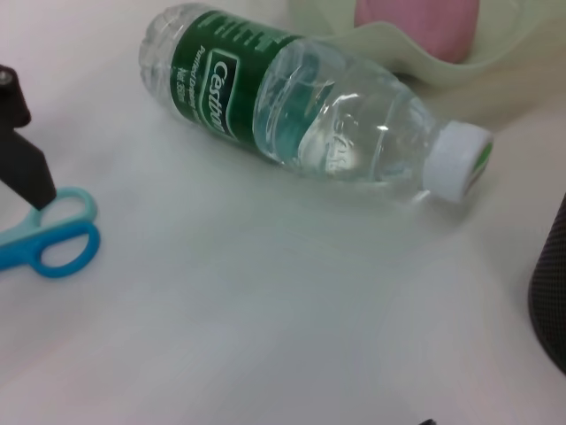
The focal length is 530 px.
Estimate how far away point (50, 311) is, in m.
0.248
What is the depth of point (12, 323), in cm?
24.7
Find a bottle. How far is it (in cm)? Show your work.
Position in the image: (319, 108)
Edges: (290, 167), (335, 48)
Span in the image = sqrt((335 - 290)**2 + (167 - 48)**2) = 127 px
Real span ~ 5.7 cm
Distance = focal length * real span / span in the image = 530 * 5.7 / 127 = 23.8 cm
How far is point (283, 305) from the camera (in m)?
0.232
